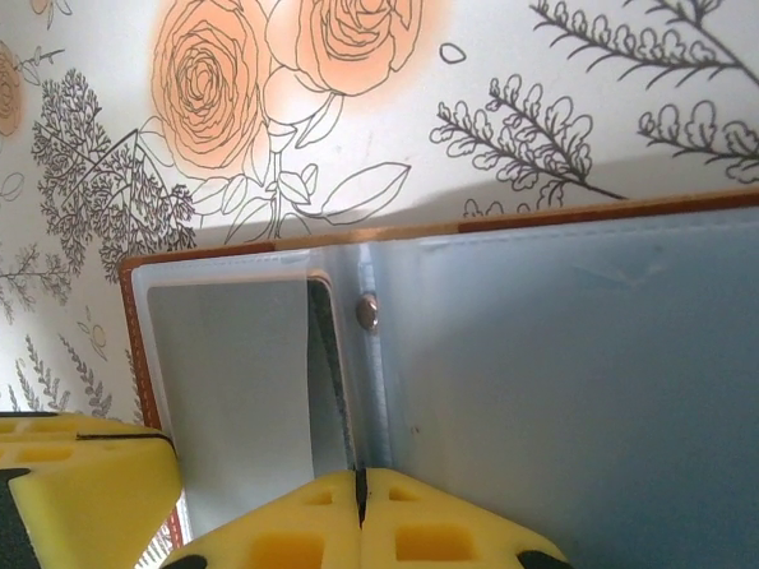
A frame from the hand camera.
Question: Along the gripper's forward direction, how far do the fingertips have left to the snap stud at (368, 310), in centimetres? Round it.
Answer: Roughly 1 centimetre.

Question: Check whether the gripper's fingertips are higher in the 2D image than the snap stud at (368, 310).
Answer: No.

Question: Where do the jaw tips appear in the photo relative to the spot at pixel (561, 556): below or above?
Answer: The jaw tips appear above the spot at pixel (561, 556) in the photo.

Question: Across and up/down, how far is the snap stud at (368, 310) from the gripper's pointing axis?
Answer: Go 1 mm right and 33 mm up.

